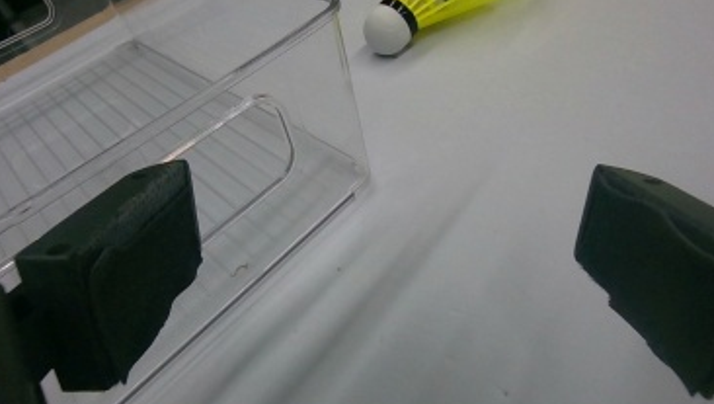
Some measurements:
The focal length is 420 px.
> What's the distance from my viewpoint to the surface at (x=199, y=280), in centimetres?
~16.6 cm.
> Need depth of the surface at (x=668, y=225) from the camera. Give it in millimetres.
~62 mm.
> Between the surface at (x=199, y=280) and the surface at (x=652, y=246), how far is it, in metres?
~0.149 m.
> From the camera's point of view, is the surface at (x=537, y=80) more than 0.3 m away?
Nope.
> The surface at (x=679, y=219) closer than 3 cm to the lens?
Nope.
